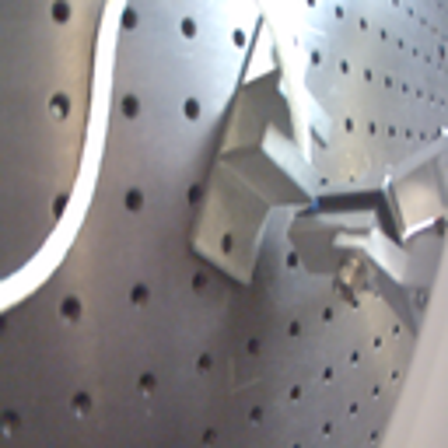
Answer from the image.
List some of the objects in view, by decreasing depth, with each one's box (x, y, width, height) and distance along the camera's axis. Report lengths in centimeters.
metal bracket: [192, 46, 126, 238]; 13.3 cm
white cable: [0, 0, 126, 312]; 10.2 cm

